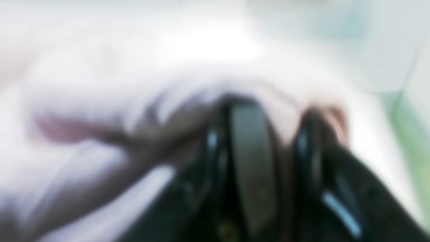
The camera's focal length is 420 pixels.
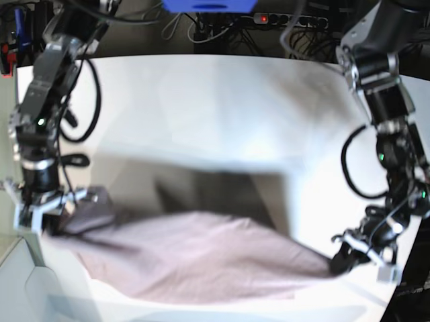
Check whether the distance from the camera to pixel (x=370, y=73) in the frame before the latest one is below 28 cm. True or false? false
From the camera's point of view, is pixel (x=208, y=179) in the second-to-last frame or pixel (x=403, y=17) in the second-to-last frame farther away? pixel (x=403, y=17) in the second-to-last frame
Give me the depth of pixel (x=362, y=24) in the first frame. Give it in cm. 59.4 cm
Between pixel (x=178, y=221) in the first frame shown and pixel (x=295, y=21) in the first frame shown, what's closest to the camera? pixel (x=178, y=221) in the first frame shown
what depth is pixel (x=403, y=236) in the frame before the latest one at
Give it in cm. 6.6 cm
